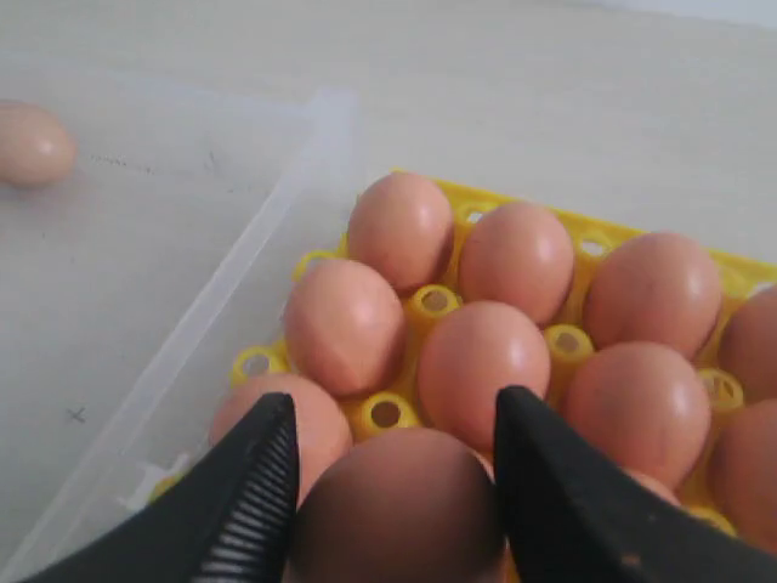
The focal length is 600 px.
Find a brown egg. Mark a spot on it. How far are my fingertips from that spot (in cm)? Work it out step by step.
Where the fingertips would meet: pixel (394, 436), depth ≈ 12.0 cm
Brown egg: pixel (516, 261), depth ≈ 20.5 cm
Ahead = object depth - fingertip depth = 20.5 - 12.0 = 8.5 cm
Right of the fingertips ≈ 4.3 cm
Down from the fingertips ≈ -3.6 cm
Straight-line distance = √(ahead² + right² + down²) = √(8.5² + 4.3² + (-3.6)²) = 10.2 cm
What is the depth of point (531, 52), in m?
0.400
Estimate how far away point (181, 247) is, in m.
0.296
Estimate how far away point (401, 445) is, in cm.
9.9
